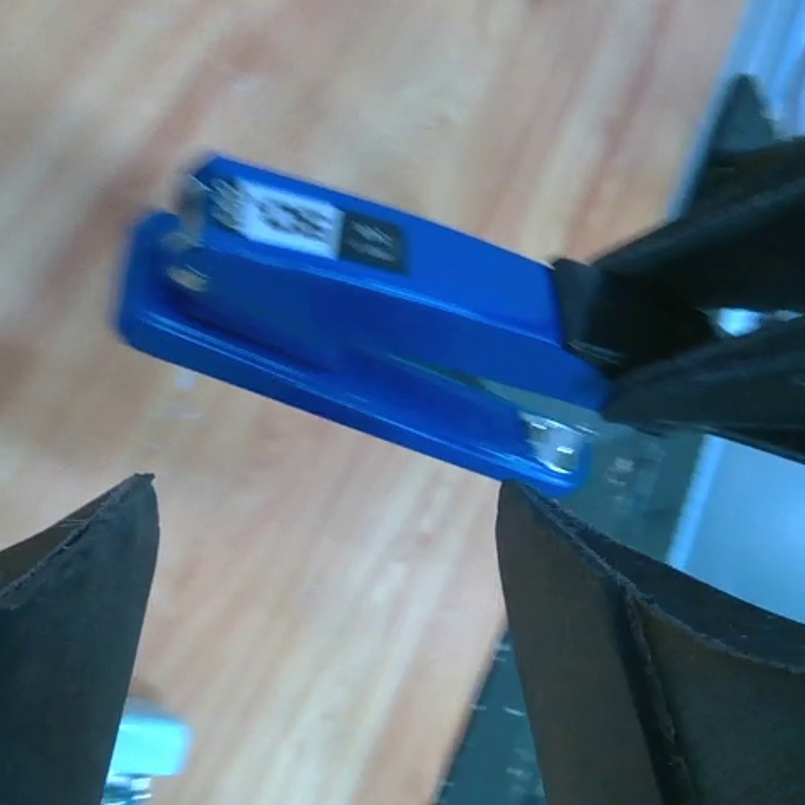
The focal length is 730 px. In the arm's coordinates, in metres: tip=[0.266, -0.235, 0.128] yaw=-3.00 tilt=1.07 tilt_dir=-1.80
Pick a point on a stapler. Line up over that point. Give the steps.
Stapler: pixel (363, 319)
Going straight down, the gripper lands at: (123, 476)
Error right in the image ≈ 0.002 m
Error up in the image ≈ 0.035 m
Image right, in the arm's axes = (cos(yaw), sin(yaw)) = (cos(-3.00), sin(-3.00)) = (-0.990, -0.141)
Image up, in the arm's axes = (-sin(yaw), cos(yaw)) = (0.141, -0.990)
Move = error right × image right + error up × image up = 0.002 × (-0.990, -0.141) + 0.035 × (0.141, -0.990) = (0.003, -0.035) m
Target = tip + move = (0.266, -0.235) + (0.003, -0.035) = (0.269, -0.270) m
Length of the move = √(0.003² + (-0.035)²) = 0.035 m
Lined up before the move (within 0.02 m)? 0.035 ≥ 0.02, so no
